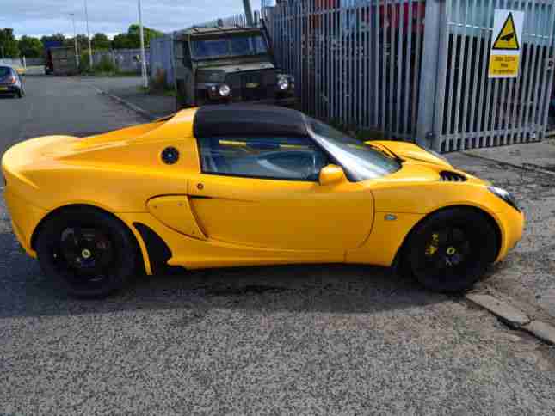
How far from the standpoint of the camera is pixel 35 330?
11.8 feet

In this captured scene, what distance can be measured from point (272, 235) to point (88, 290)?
1401 millimetres

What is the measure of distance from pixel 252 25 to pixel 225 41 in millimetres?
3220

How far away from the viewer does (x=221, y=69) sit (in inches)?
426

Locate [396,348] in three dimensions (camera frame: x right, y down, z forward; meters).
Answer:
(0.72, 0.85, 3.33)

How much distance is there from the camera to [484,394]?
2.89 m

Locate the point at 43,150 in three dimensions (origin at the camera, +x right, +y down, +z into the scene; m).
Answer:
(-1.88, -0.46, 4.37)

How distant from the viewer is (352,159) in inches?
160

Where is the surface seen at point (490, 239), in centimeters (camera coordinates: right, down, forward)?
(153, 23, 397)

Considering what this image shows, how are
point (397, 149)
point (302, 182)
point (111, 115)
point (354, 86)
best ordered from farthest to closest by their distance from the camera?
point (111, 115)
point (354, 86)
point (397, 149)
point (302, 182)

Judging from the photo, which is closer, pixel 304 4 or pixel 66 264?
pixel 66 264

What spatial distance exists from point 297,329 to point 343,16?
324 inches

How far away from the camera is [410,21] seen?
8524 millimetres

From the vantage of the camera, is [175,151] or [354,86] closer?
[175,151]

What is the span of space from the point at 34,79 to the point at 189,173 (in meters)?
49.5

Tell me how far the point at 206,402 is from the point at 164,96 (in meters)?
20.0

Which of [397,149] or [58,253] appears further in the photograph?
[397,149]

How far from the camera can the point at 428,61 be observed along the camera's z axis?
8.31m

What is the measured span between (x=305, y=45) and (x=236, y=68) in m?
2.13

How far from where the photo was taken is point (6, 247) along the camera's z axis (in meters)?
5.09

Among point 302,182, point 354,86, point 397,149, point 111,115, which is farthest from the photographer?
point 111,115

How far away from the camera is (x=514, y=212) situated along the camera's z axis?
4077 millimetres

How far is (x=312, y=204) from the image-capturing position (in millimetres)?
3820
